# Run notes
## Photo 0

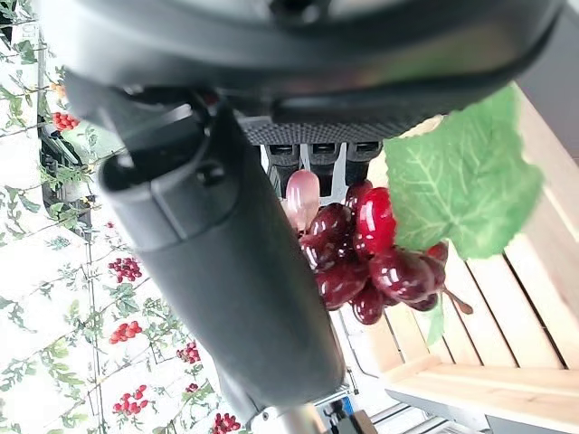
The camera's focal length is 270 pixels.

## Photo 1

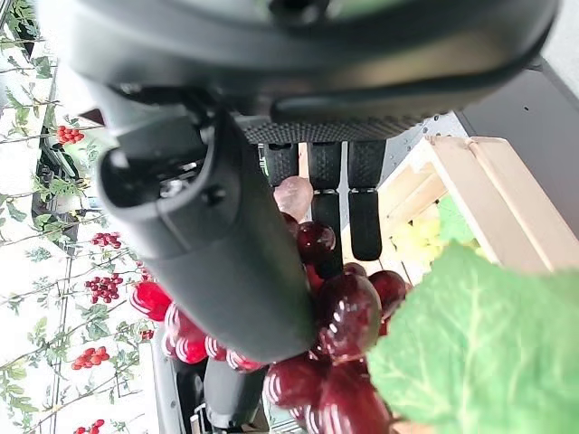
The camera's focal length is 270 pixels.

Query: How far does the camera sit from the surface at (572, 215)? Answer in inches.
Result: ~11.6 inches
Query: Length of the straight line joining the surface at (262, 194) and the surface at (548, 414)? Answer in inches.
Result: ~3.6 inches
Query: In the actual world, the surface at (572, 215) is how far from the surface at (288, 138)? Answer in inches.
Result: ~14.9 inches
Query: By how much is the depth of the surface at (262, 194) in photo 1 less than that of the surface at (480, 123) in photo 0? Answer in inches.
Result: 3.6 inches
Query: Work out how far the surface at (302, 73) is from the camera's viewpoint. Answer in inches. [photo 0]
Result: ~2.4 inches
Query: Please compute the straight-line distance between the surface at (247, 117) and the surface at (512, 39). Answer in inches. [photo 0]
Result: ~2.9 inches
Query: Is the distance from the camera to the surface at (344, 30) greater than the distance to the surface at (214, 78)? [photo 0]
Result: no
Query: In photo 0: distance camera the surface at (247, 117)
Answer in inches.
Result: ~3.3 inches
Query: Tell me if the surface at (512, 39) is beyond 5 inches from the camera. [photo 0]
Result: no
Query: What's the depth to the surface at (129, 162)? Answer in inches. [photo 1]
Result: ~2.1 inches
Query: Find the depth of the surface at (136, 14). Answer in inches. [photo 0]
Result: ~2.6 inches
